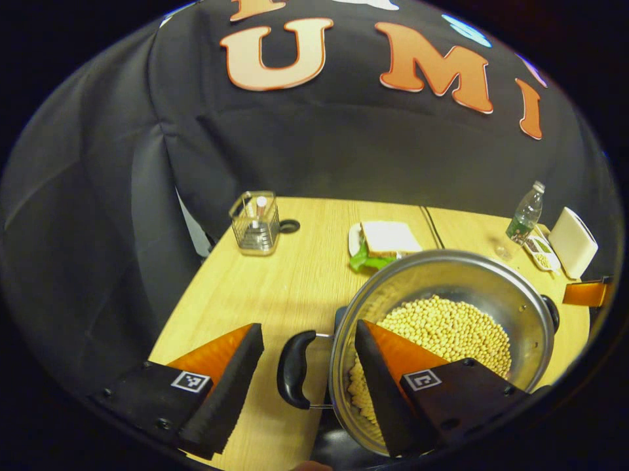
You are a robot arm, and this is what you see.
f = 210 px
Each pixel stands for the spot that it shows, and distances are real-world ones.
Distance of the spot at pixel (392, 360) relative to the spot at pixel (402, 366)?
8 mm.
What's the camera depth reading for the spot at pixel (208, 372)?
72 mm.
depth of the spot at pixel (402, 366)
80 mm.
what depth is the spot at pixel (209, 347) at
96 mm.
